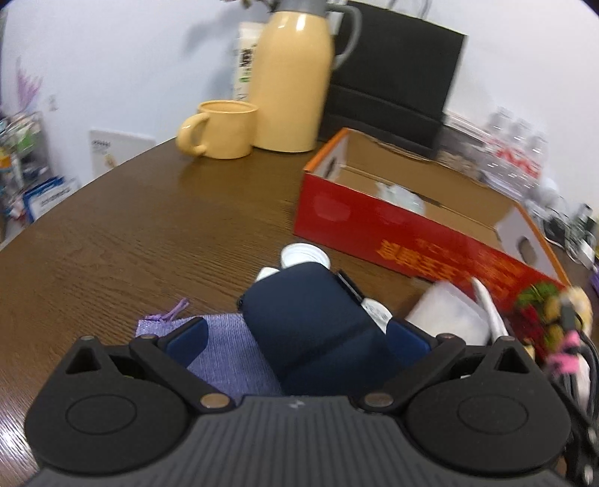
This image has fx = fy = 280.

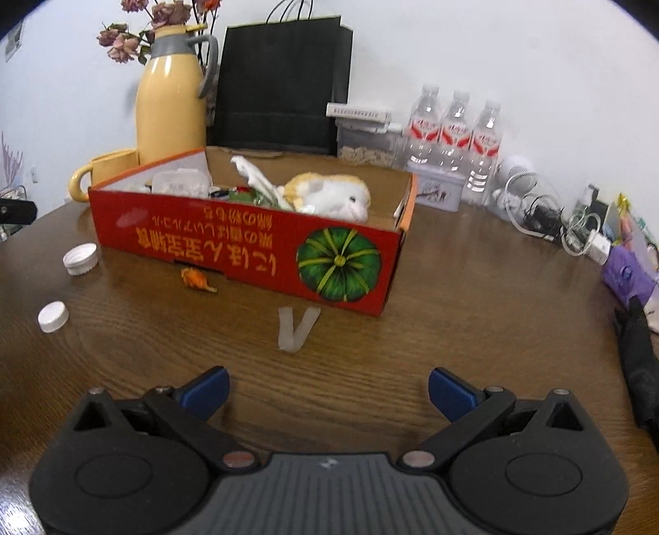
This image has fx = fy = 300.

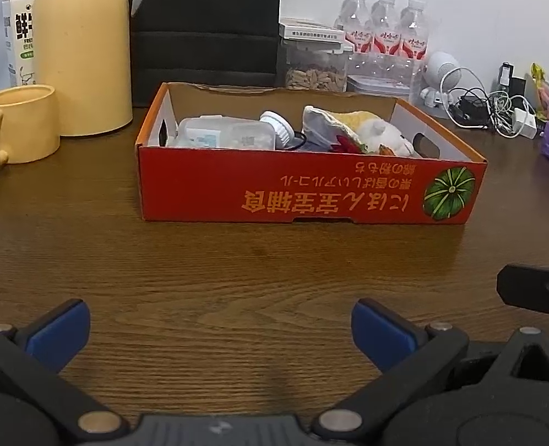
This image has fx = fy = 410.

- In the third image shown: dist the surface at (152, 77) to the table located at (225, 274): 45.6 cm
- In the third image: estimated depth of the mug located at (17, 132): 40.3 cm
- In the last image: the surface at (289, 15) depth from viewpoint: 71.2 cm
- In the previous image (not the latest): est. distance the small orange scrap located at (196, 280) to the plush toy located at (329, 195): 14.0 cm
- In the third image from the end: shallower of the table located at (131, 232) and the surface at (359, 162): the table located at (131, 232)
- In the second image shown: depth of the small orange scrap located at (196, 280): 22.9 cm
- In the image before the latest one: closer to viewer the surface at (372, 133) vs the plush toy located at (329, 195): the plush toy located at (329, 195)
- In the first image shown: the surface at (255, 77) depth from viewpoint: 39.9 cm
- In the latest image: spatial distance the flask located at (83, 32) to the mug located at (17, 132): 15.5 cm
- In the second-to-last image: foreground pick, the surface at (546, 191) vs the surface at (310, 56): the surface at (310, 56)
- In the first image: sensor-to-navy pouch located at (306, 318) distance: 16.5 cm
